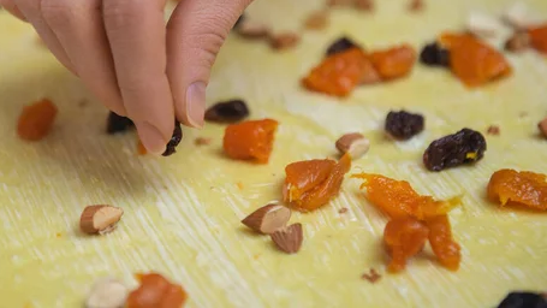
The longest visible dimension of the dark raisin located at (455, 150) is 20 mm.
Lengthwise, the chopped nut located at (267, 219) comes in at around 14 mm.
From the chopped nut located at (267, 219) to the dried apricot located at (402, 199) it is 41 mm.
